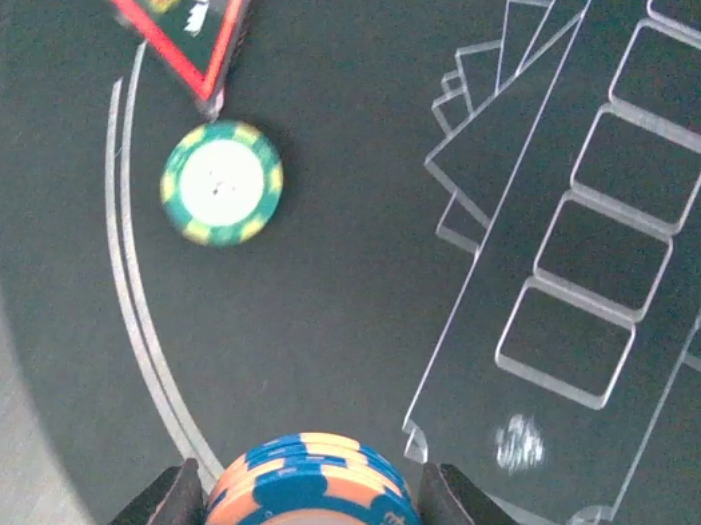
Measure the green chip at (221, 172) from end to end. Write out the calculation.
Physical size ≈ 4.2 cm
Edges: (221, 122), (221, 245)
Size in pixels = 245 − 122 = 123 px
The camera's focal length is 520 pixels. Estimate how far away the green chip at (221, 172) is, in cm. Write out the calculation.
Depth = focal length × physical size ÷ size in pixels = 520 × 4.2 ÷ 123 = 17.8 cm
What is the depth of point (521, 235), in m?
0.19
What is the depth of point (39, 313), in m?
0.19
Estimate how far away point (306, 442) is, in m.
0.09
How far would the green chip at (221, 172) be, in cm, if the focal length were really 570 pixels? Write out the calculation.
Depth = focal length × physical size ÷ size in pixels = 570 × 4.2 ÷ 123 = 19.5 cm
